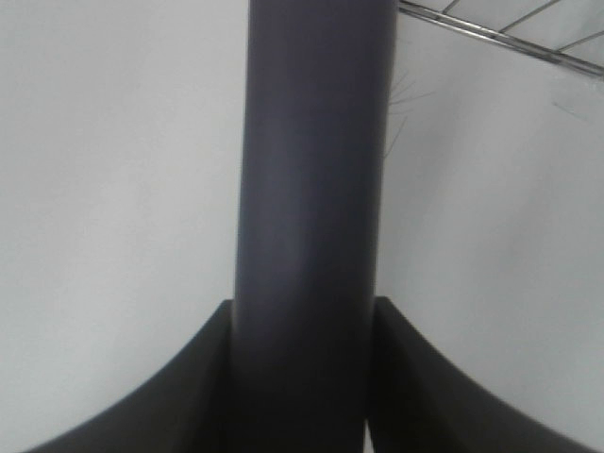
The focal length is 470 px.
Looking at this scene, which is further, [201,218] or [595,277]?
[595,277]

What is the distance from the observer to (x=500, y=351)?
312 mm

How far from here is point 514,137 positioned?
0.29 metres

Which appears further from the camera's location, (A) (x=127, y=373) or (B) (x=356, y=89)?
(A) (x=127, y=373)

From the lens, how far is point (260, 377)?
91mm

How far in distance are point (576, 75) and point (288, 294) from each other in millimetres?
281

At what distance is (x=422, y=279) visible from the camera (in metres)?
0.30

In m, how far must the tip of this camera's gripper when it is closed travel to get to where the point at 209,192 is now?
0.17

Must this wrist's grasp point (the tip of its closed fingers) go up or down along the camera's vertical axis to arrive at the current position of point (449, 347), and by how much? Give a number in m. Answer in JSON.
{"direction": "down", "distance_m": 0.058}

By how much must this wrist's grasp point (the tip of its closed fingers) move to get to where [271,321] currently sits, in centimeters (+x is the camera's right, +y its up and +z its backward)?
(-0.6, 1.0, 3.0)

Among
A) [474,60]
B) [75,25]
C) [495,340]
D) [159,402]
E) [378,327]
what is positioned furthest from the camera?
[495,340]

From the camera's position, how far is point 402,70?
0.924 feet

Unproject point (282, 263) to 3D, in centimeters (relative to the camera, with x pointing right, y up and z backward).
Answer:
(-0.4, -1.0, -8.9)

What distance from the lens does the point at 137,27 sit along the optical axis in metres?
0.27

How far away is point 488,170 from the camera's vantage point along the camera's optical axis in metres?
0.29

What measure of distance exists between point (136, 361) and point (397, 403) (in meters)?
0.24

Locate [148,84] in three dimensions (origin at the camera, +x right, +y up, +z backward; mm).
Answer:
(-87, 71, -270)

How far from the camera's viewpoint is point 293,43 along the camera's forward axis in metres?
0.09

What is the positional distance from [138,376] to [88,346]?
3.5cm

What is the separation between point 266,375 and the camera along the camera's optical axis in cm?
9.1

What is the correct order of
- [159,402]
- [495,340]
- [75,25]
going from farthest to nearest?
[495,340] > [75,25] > [159,402]

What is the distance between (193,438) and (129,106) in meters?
0.24

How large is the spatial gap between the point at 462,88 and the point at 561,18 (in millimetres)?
70

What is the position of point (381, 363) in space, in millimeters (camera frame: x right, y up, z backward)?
(16, -31, -97)

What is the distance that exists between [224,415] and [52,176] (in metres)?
0.23

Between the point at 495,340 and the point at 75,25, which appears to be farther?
the point at 495,340

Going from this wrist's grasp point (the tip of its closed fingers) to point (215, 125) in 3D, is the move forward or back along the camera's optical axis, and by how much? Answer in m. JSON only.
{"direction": "forward", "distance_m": 0.156}
